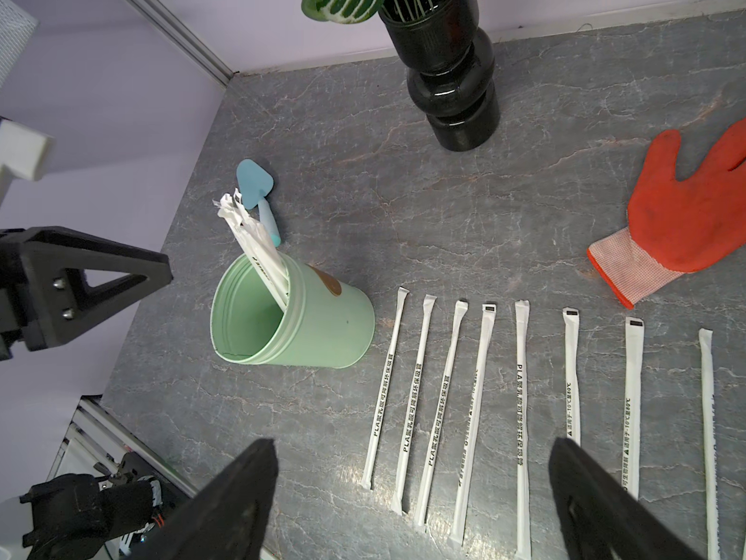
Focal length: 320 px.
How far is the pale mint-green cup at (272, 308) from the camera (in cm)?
35.4
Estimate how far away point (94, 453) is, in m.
0.586
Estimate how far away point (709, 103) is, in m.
0.333
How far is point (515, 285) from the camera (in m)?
0.364
